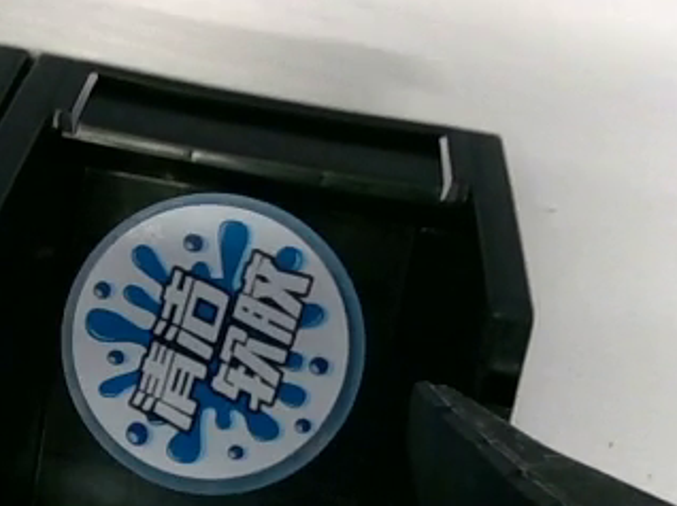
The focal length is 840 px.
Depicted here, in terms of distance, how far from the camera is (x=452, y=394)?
13.8cm

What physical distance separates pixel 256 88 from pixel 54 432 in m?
0.12

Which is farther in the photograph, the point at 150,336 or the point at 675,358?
the point at 675,358

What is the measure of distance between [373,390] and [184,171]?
8.6 cm

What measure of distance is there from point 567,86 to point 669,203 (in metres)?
0.04

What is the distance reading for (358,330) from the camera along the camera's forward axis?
0.18m

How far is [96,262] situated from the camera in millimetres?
170

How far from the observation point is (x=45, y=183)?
198 mm

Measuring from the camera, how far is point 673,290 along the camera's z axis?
260 mm

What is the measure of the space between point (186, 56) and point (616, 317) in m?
0.15

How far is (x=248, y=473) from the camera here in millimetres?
176

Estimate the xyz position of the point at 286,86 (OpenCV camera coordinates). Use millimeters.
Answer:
(-16, -48, 244)

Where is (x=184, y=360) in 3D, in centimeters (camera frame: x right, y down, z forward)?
(-3.3, 2.3, 17.3)

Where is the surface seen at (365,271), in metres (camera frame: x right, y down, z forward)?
(0.007, 0.006, 0.247)

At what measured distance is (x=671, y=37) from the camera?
0.836ft

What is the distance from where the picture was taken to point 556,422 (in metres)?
0.26

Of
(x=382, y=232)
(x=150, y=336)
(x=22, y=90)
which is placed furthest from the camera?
(x=382, y=232)

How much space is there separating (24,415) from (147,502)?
0.05 m

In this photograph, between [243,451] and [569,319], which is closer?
[243,451]

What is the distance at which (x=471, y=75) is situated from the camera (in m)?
0.25

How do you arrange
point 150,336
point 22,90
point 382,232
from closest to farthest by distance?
point 150,336, point 22,90, point 382,232

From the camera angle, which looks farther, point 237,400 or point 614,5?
point 614,5
